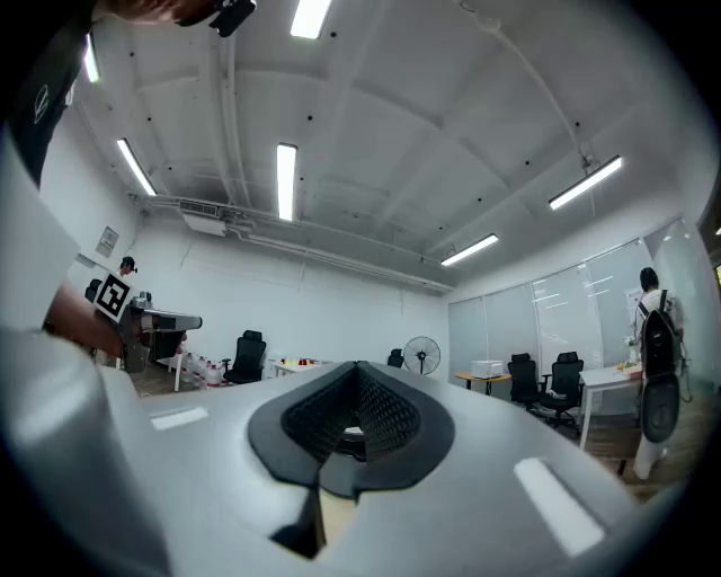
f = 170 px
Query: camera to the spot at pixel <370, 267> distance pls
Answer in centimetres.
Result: around 355 cm
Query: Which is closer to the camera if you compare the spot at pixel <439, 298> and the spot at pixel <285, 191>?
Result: the spot at pixel <285, 191>
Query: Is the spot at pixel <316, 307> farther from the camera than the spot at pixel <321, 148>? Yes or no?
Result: yes
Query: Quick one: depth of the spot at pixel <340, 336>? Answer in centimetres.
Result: around 345 cm
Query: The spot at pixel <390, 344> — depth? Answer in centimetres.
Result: around 377 cm
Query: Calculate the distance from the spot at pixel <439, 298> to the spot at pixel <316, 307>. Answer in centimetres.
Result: around 357 cm
